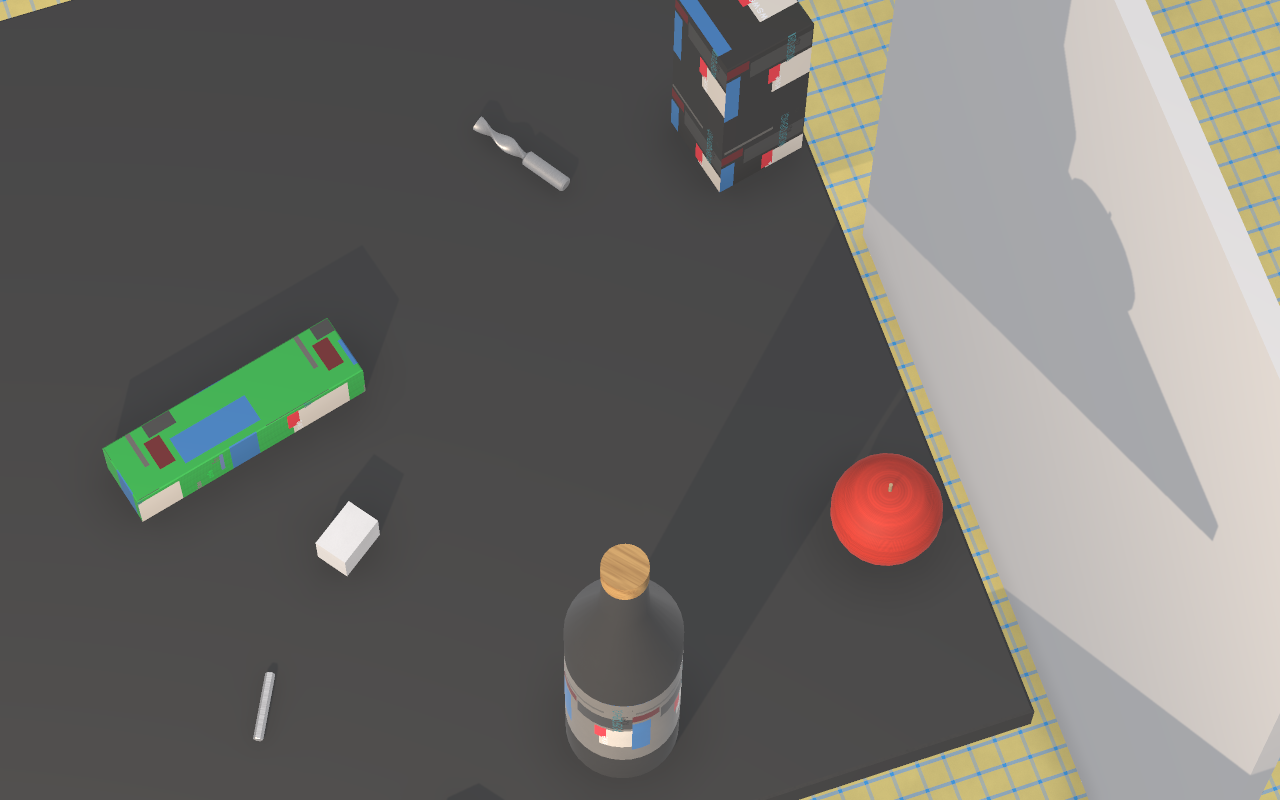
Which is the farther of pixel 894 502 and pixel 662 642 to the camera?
pixel 894 502

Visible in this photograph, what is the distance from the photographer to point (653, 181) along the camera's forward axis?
295.4 centimetres

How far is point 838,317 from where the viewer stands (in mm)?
2915

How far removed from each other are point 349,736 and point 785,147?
0.525 m

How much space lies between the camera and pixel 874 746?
9.165ft

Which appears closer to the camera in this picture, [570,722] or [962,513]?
[570,722]

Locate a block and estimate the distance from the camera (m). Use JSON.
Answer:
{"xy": [347, 538], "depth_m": 2.819}

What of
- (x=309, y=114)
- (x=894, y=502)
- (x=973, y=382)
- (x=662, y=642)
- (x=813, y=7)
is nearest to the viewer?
(x=662, y=642)

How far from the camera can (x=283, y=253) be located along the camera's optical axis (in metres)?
2.929

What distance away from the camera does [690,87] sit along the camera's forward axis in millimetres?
2880

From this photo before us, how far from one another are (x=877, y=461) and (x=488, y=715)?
1.023ft

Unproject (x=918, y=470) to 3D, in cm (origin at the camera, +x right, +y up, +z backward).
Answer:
(18.7, -4.7, -280.5)

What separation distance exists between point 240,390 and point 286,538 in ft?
0.347

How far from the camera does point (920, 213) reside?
363.8 cm

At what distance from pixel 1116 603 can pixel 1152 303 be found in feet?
1.481

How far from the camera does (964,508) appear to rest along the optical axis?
12.482 feet

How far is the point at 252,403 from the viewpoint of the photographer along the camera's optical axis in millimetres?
2844

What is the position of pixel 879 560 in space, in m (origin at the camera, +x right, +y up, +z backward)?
(0.161, -0.108, -2.806)
